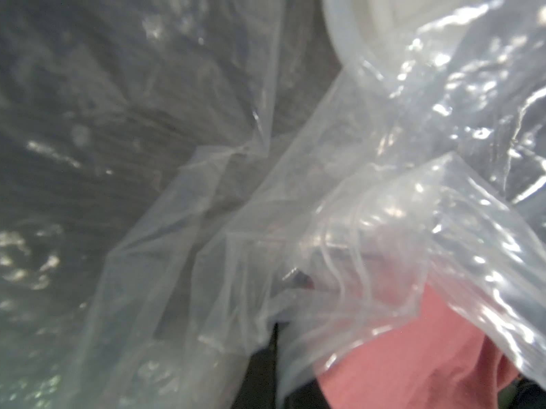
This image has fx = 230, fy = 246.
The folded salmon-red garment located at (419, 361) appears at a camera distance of 153 mm.
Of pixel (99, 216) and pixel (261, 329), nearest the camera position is pixel (99, 216).
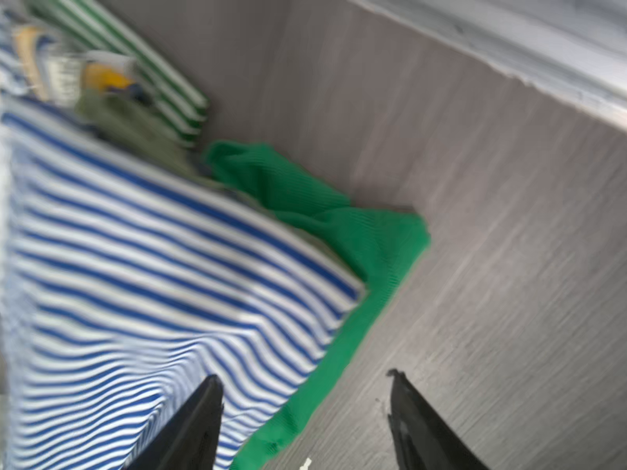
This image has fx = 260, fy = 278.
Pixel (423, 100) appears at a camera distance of 129 mm.
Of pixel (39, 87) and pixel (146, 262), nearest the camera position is pixel (146, 262).
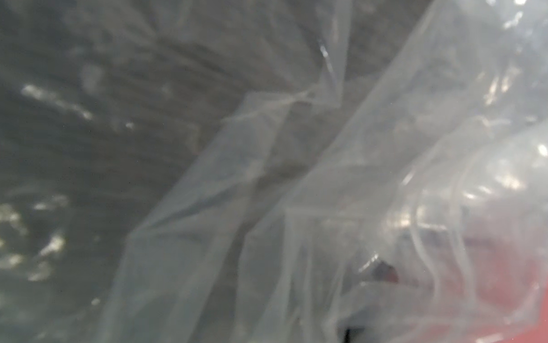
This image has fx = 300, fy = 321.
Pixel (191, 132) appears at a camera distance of 65 mm.
